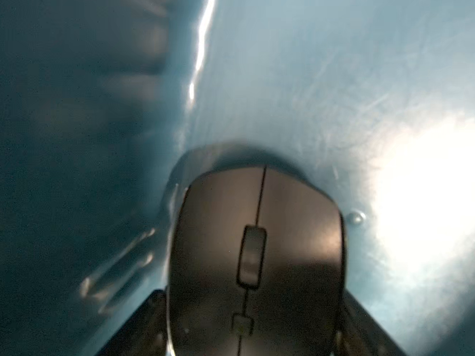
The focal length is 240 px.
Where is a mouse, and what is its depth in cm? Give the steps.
Position in the image: (257, 262)
Opposite edges: (167, 272), (344, 272)
Size in pixels = 344 - 167 = 177 px
Actual size ~ 5.8 cm
Distance from the camera = focal length * actual size / size in pixels = 240 * 5.8 / 177 = 7.9 cm
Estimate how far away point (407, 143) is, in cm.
7.2
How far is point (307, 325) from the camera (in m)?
0.08
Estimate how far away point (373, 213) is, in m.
0.08
